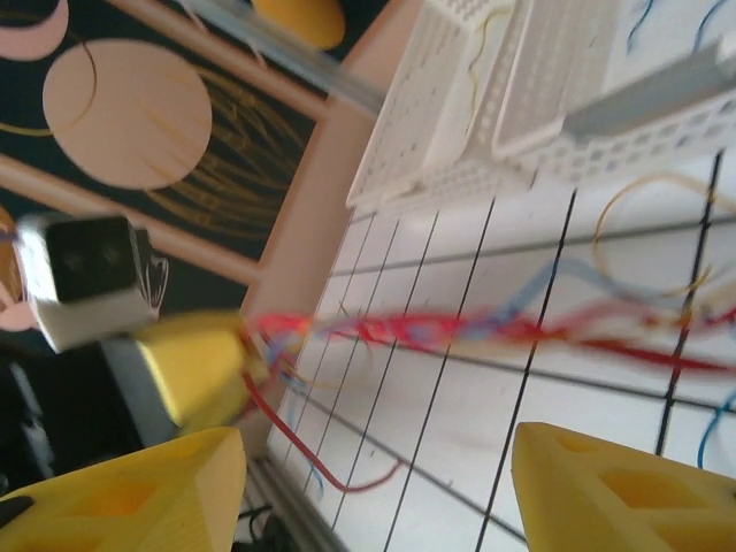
Estimate how far from the lens the surface at 482,376 is. I need it in cm. Answer: 35.9 cm
what depth is the surface at 190,125 at
I need it in cm. Answer: 79.1 cm
How far is the surface at 645,445 from me, looking through this camera in cm? Answer: 23.2 cm
